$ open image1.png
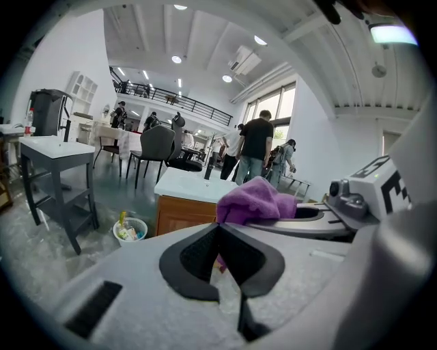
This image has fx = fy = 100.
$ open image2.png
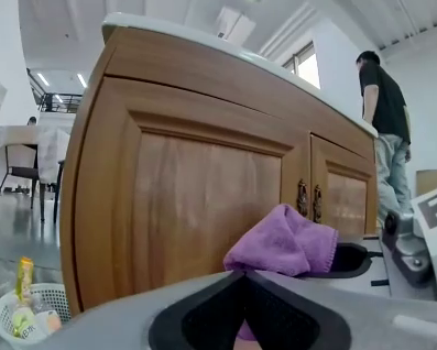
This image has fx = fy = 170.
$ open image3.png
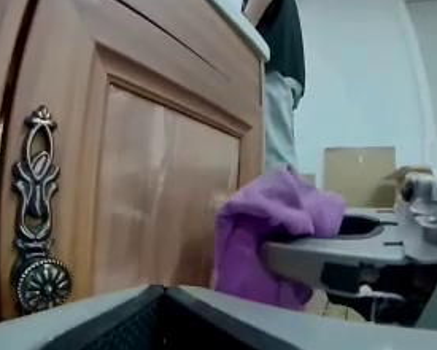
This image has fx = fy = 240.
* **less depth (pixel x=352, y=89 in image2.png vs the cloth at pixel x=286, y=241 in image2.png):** The cloth at pixel x=286, y=241 in image2.png
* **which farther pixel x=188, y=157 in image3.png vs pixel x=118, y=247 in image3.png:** Pixel x=188, y=157 in image3.png
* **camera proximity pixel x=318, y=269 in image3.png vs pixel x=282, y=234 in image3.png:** Pixel x=318, y=269 in image3.png
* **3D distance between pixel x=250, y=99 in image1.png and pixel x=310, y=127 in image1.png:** 449.4 centimeters
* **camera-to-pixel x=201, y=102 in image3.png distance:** 19.7 centimeters
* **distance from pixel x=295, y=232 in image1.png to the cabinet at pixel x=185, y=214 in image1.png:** 48.2 centimeters
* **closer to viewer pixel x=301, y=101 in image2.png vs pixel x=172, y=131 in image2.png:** Pixel x=172, y=131 in image2.png
